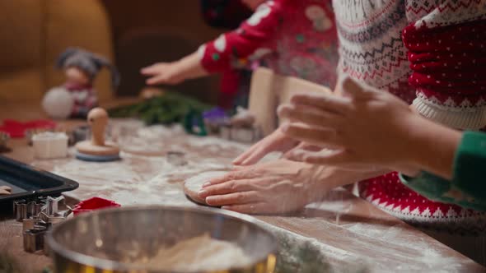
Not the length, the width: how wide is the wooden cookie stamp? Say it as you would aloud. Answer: Eight centimetres.
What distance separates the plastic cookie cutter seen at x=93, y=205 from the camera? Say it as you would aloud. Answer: One hundred twenty-three centimetres.
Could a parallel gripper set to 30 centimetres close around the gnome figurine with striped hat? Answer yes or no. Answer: Yes.
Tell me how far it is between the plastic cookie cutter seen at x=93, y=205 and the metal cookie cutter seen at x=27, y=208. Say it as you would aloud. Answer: Nine centimetres.
